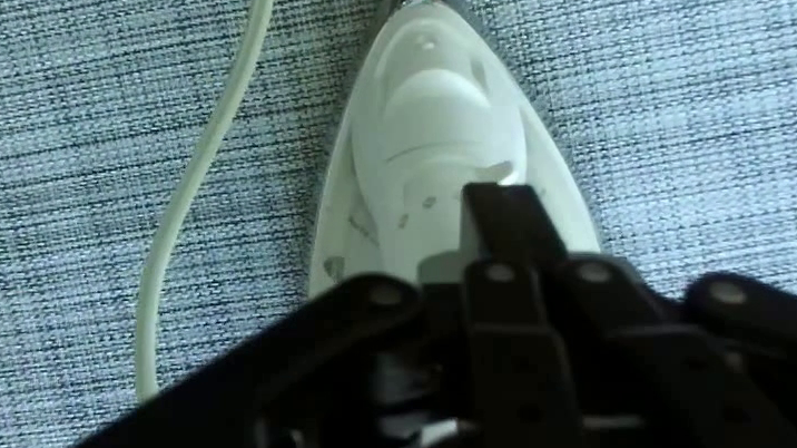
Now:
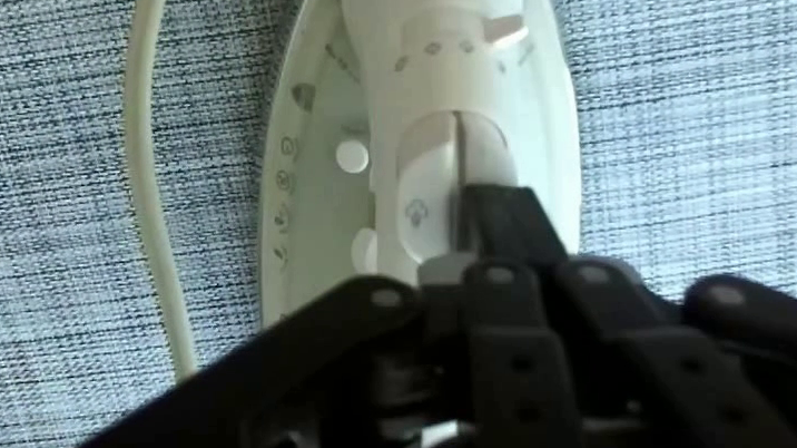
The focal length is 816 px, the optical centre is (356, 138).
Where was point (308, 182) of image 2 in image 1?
hidden
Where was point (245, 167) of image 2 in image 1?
hidden
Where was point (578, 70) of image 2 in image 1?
hidden
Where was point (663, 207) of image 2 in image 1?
hidden
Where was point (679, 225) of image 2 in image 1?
out of view
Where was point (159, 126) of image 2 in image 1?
hidden
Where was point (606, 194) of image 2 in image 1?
hidden
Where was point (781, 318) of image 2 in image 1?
on the gripper
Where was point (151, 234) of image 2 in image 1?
out of view
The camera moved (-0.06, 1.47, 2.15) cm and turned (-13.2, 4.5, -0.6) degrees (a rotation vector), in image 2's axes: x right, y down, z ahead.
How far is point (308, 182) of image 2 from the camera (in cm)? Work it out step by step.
Same point in image 1: hidden, so can't triangulate
Depth ≈ 25.2 cm
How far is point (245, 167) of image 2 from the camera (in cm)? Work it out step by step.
Same point in image 1: hidden, so can't triangulate
Depth ≈ 30.0 cm
